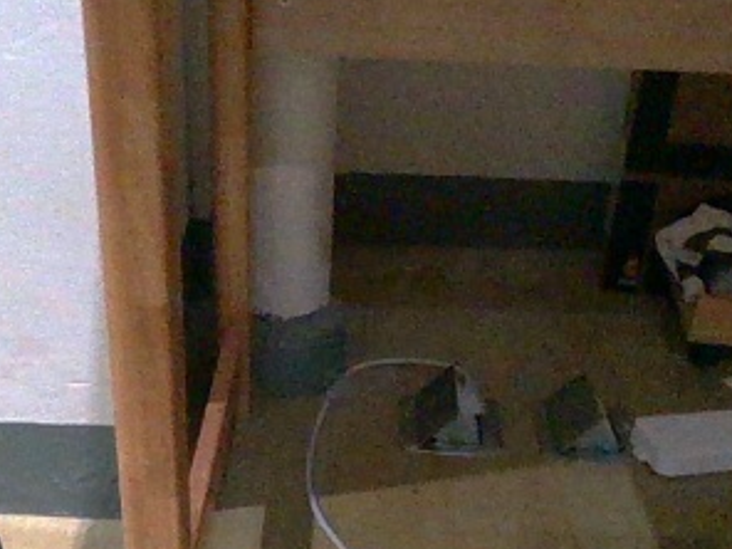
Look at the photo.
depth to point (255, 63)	928 millimetres
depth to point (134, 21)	433 millimetres
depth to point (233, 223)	933 millimetres
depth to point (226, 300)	954 millimetres
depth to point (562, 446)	999 millimetres
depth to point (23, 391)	917 millimetres
